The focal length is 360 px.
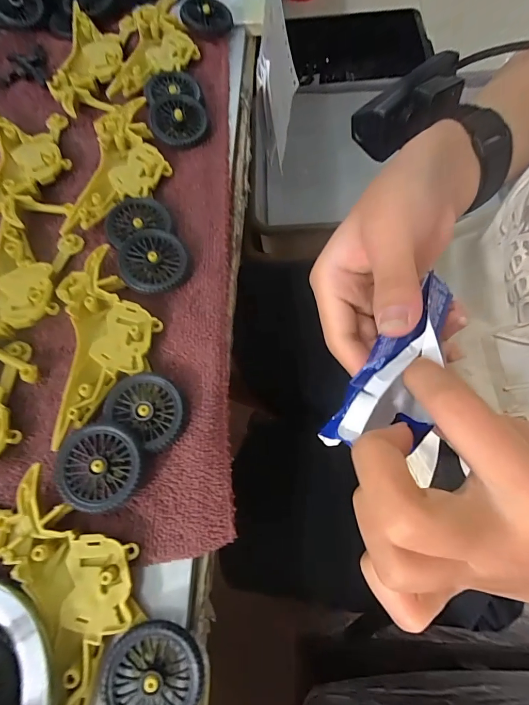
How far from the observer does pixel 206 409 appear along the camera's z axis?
0.178 metres

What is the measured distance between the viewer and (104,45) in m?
0.268

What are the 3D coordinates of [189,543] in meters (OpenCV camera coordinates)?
(-0.033, 0.084, 0.155)

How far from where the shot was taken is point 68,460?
156mm

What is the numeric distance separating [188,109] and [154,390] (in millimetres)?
190

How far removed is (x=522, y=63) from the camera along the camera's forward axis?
0.828 ft

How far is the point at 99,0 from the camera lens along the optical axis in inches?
11.70

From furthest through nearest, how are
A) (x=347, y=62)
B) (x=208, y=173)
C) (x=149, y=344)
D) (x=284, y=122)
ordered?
(x=347, y=62), (x=284, y=122), (x=208, y=173), (x=149, y=344)

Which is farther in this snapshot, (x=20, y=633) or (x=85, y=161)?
(x=85, y=161)

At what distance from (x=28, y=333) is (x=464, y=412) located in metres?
0.210

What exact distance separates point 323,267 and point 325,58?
112.7 cm

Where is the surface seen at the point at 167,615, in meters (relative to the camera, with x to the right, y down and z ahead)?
(-0.041, 0.112, 0.148)

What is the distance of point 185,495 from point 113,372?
0.226ft

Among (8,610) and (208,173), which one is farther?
(208,173)

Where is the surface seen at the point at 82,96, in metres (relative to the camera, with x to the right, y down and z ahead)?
(-0.127, -0.178, 0.257)

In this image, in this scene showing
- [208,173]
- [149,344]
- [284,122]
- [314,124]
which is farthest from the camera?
[314,124]

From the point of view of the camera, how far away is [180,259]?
202 millimetres

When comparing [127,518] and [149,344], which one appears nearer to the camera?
[127,518]

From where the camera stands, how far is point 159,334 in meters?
0.190

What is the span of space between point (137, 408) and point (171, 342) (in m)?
0.040

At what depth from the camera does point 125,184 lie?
222 millimetres

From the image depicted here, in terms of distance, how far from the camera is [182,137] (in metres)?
0.244

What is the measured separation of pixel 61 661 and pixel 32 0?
0.434 m
